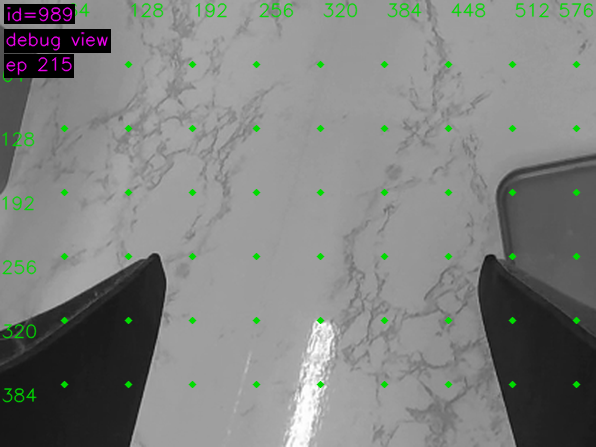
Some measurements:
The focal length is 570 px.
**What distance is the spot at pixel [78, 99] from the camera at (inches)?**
23.0

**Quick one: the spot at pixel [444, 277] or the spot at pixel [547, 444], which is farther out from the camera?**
spot at pixel [444, 277]

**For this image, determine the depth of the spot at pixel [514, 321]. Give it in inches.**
4.8

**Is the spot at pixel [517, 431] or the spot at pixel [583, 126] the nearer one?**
spot at pixel [517, 431]

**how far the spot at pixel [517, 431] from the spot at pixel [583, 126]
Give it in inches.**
13.3

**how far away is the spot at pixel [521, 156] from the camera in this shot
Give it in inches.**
16.1

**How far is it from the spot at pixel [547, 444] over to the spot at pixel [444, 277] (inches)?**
12.0

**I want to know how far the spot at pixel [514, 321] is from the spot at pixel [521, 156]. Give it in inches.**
12.5

